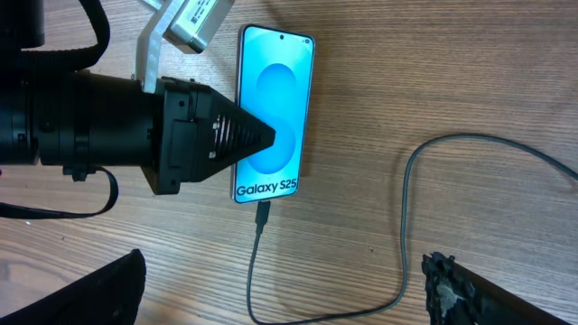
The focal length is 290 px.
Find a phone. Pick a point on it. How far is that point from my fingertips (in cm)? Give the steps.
Where the fingertips would meet: at (285, 269), depth ≈ 9.5 cm
Phone: at (275, 51), depth ≈ 23.2 cm
Forward = object depth - fingertip depth = 23.2 - 9.5 = 13.7 cm
Right of the fingertips ≈ -0.8 cm
Down from the fingertips ≈ -12.3 cm
Total distance = sqrt(forward^2 + right^2 + down^2) = sqrt(13.7^2 + (-0.8)^2 + (-12.3)^2) = 18.4 cm
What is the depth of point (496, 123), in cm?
24.8
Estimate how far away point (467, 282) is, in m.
0.07
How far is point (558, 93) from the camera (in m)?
0.23
